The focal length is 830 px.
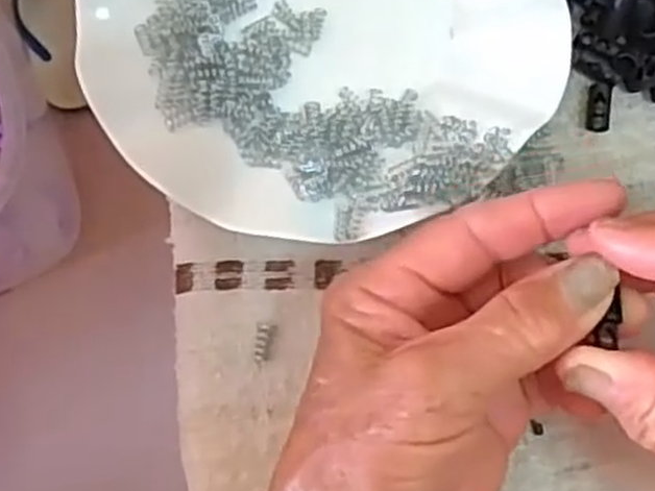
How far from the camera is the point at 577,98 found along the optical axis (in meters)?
0.323

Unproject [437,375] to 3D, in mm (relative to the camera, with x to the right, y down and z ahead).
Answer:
(30, 33, 223)

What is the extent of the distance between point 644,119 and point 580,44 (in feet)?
0.129

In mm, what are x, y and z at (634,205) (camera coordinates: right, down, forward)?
(118, -16, 311)

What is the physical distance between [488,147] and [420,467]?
0.120 m

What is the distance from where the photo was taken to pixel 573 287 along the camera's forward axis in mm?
233

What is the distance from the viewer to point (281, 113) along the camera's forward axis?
316mm

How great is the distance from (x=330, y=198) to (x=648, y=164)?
0.124 m

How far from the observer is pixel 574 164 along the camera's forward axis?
316 millimetres

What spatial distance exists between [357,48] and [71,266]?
0.602 meters

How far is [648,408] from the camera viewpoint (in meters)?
0.223

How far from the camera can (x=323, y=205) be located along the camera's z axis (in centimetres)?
29.9

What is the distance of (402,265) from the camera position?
0.255 m

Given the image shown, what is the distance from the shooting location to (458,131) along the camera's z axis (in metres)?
0.303

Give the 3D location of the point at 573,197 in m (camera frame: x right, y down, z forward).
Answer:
(0.075, -0.015, 0.246)

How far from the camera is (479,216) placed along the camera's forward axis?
9.92 inches
